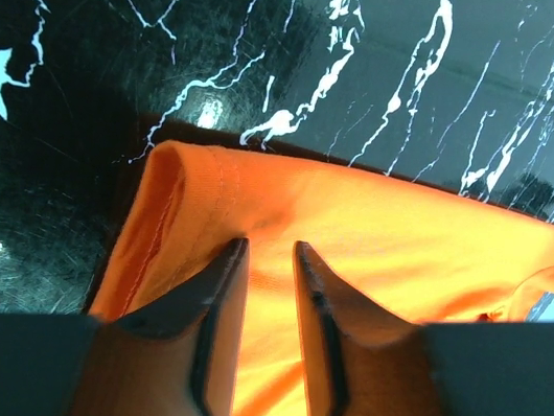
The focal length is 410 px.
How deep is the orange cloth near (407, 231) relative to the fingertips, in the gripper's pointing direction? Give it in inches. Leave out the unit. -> 1.8
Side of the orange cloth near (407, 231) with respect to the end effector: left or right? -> right
